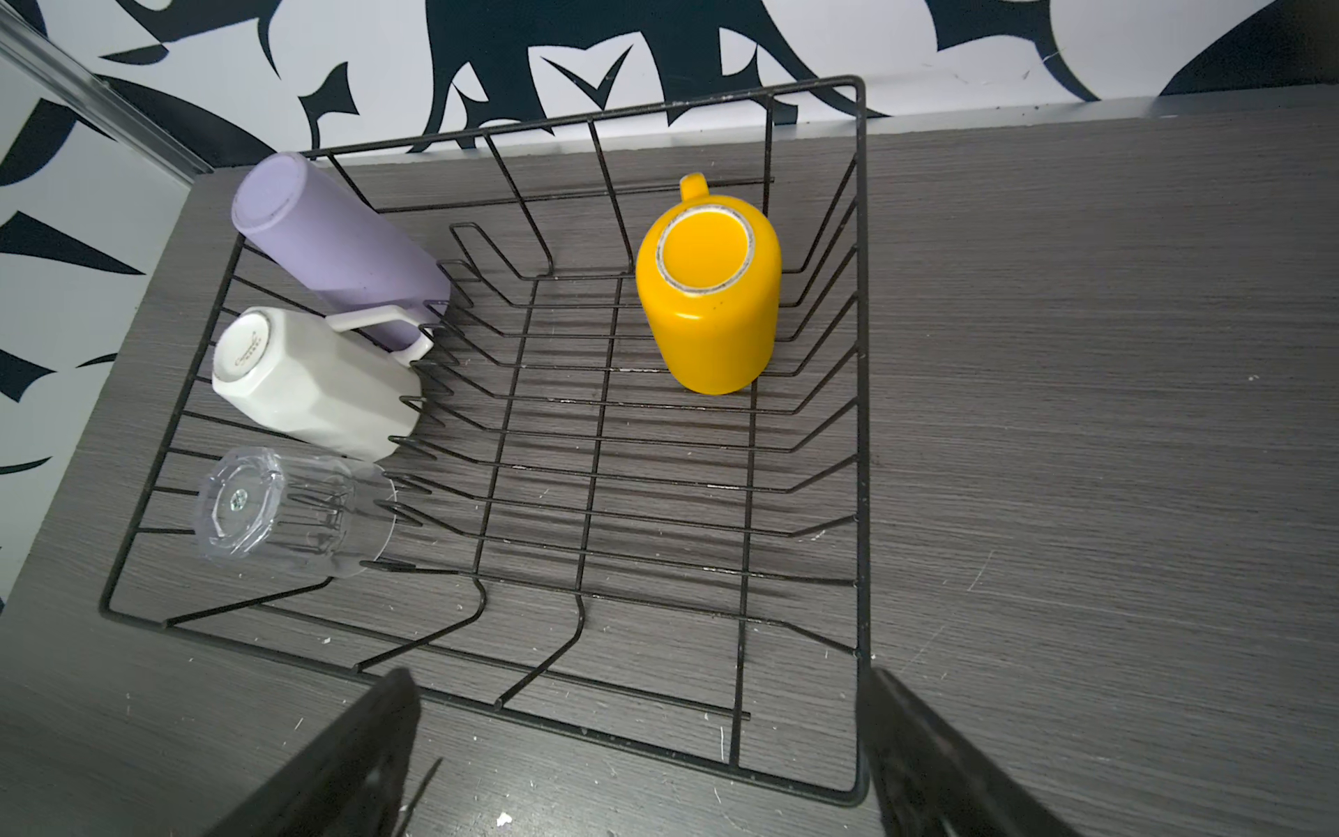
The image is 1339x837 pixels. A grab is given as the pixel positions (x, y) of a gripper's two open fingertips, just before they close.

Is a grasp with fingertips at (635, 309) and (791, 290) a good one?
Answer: Yes

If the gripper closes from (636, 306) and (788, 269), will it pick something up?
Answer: Yes

